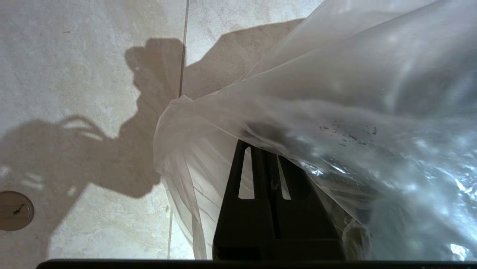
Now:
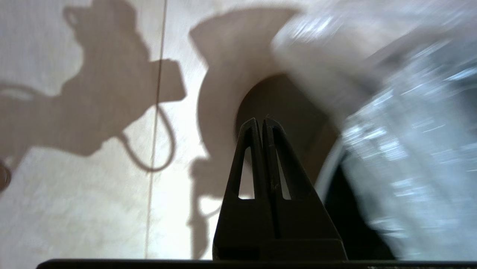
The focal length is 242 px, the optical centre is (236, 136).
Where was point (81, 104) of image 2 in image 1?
[101, 137]
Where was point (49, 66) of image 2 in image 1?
[72, 101]
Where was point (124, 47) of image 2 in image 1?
[143, 78]
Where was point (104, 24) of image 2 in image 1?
[124, 57]
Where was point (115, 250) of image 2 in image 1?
out of view
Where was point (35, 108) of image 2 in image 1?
[58, 143]
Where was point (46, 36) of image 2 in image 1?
[70, 72]
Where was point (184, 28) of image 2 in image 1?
[204, 55]
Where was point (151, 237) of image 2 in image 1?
out of view
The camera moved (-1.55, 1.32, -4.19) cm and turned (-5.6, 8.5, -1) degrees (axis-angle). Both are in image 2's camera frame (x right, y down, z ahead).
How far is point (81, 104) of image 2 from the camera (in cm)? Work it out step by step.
Same point in image 1: (101, 137)
Lens distortion: small
With the camera's turn undone = (101, 137) rotated by (5.6, -8.5, 1) degrees = (49, 109)
Shift in x = 49 - 81 = -32 px
Pixels from centre = 49 - 236 = -187 px
Depth = (focal length * move right - pixels from centre * move ahead) / shift = (242 * (-1.55) - (-187) * (-4.19)) / (-32) = (-375.1 - 783.53) / (-32) = -1158.63 / (-32) = 36.2 cm
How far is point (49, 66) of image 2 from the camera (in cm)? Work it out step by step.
Same point in image 1: (72, 101)
Lens distortion: small
With the camera's turn undone = (72, 101) rotated by (5.6, -8.5, 1) degrees = (10, 67)
Shift in x = 10 - 49 = -39 px
Pixels from centre = 10 - 236 = -226 px
Depth = (focal length * move right - pixels from centre * move ahead) / shift = (242 * (-1.55) - (-226) * (-4.19)) / (-39) = (-375.1 - 946.94) / (-39) = -1322.04 / (-39) = 33.9 cm
